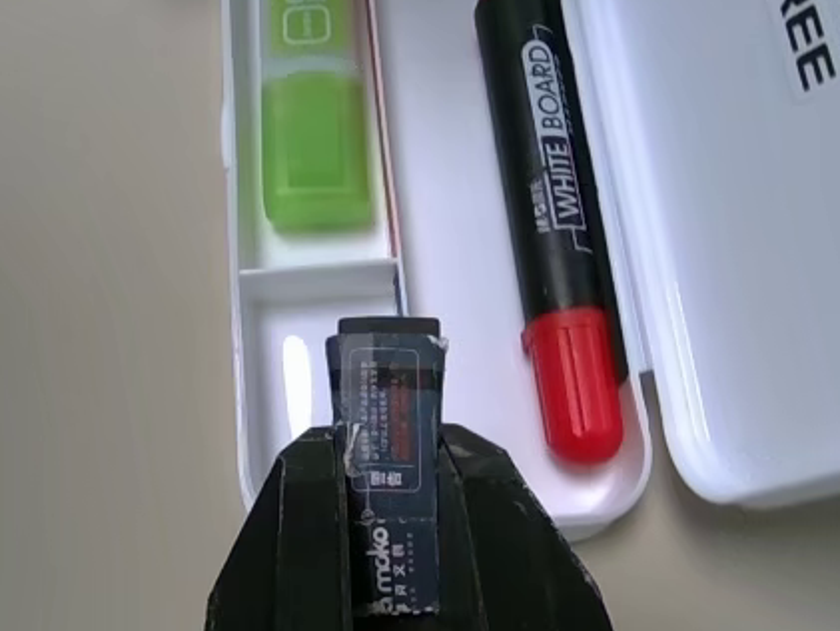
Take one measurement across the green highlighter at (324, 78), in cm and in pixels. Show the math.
True size ≈ 2.3 cm
Endpoints: (263, 83), (359, 76)
Size in pixels = sqrt((359 - 263)^2 + (83 - 76)^2) = 96 px
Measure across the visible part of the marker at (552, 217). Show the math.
True size ≈ 1.7 cm
Endpoints: (509, 224), (588, 212)
Size in pixels = sqrt((588 - 509)^2 + (224 - 212)^2) = 80 px
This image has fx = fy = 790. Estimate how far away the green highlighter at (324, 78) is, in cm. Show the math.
Distance from the camera = focal length * true size / size in pixels = 790 * 2.3 / 96 = 18.9 cm
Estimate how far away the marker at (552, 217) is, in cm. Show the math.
Distance from the camera = focal length * true size / size in pixels = 790 * 1.7 / 80 = 16.8 cm
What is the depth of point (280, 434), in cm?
17.6
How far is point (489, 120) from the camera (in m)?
0.196
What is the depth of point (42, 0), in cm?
21.6
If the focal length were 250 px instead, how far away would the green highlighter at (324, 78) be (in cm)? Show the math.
Distance from the camera = focal length * true size / size in pixels = 250 * 2.3 / 96 = 6.0 cm
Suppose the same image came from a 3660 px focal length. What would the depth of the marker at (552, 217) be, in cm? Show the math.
Distance from the camera = focal length * true size / size in pixels = 3660 * 1.7 / 80 = 77.8 cm
